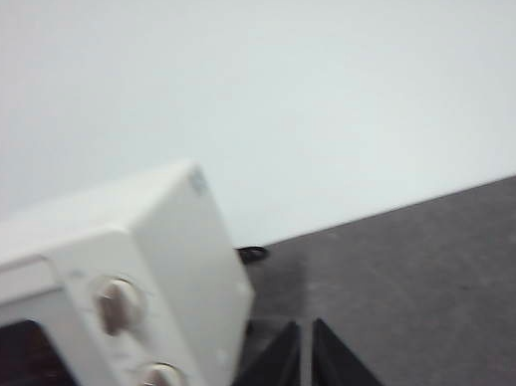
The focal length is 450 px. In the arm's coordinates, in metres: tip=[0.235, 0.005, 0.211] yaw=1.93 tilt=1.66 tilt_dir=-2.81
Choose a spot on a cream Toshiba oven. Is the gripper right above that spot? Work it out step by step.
Cream Toshiba oven: pixel (115, 289)
Spot straight below the gripper: below the image
Gap right in the image ≈ -0.144 m
Gap up in the image ≈ 0.177 m
Image right, in the arm's axes = (cos(yaw), sin(yaw)) = (cos(1.93), sin(1.93)) = (-0.352, 0.936)
Image up, in the arm's axes = (-sin(yaw), cos(yaw)) = (-0.936, -0.352)
Move = gap right · image right + gap up · image up = -0.144 · (-0.352, 0.936) + 0.177 · (-0.936, -0.352) = (-0.115, -0.197) m
Target = tip + move = (0.235, 0.005) + (-0.115, -0.197) = (0.120, -0.192) m
Length of the move = √((-0.115)² + (-0.197)²) = 0.228 m
Lined up (within 0.02 m)? 0.228 ≥ 0.02, so no
